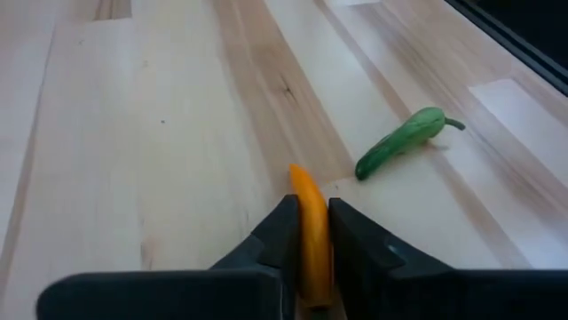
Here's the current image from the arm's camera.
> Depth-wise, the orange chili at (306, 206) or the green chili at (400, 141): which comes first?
the orange chili
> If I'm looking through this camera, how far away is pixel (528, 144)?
5.3 in
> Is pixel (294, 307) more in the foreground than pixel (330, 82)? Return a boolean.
true
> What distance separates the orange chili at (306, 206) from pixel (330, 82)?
3.1 in
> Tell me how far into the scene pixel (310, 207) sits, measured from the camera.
3.9 in
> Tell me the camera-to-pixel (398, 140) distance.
4.8 in
